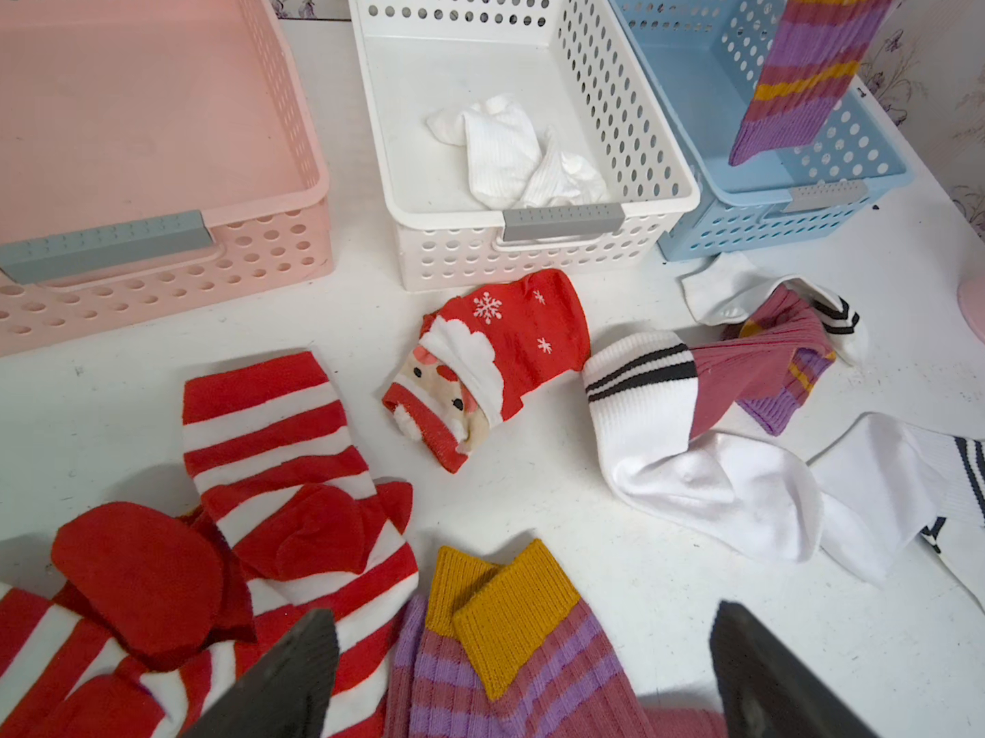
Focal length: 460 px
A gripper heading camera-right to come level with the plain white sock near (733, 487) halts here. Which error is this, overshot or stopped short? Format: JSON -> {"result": "stopped short"}
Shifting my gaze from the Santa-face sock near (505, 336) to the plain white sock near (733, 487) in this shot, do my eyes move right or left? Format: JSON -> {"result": "right"}
